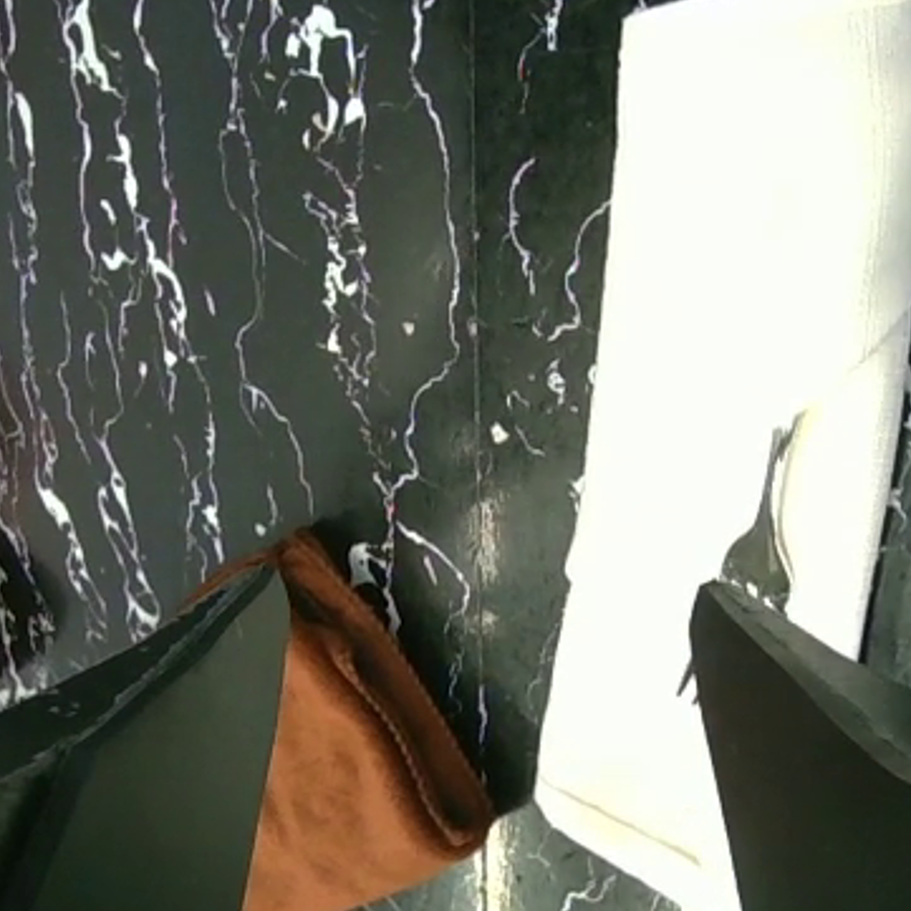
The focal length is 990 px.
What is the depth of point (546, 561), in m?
0.334
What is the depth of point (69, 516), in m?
0.503
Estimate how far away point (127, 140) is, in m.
0.399
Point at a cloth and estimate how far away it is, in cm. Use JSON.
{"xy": [786, 107], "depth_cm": 21.4}
